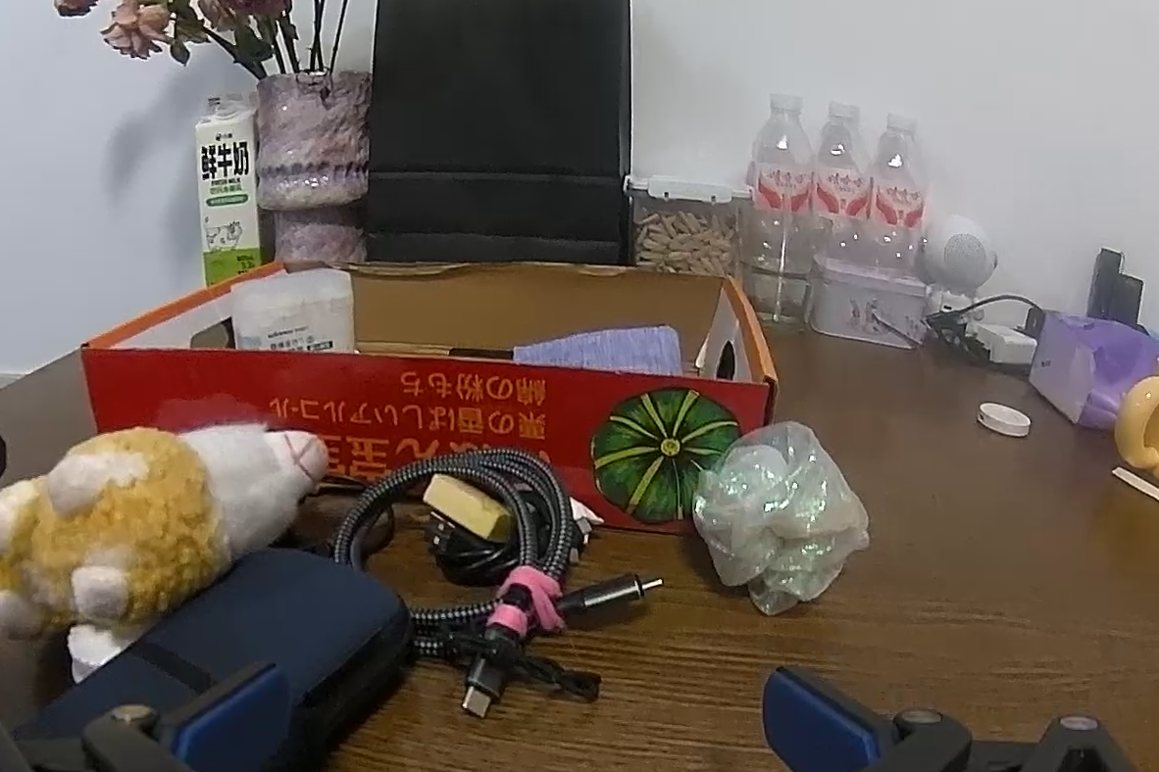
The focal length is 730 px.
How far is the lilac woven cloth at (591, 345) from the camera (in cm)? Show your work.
Actual span ≈ 8.2 cm
Edge pixels: (542, 342), (681, 351)
Apparent span = √((681 - 542)² + (351 - 342)²) = 139 px
Distance from the camera = focal length × actual span / apparent span = 730 × 8.2 / 139 = 43.1 cm
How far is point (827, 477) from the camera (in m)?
0.230
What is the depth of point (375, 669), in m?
0.198
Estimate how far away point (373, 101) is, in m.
0.636
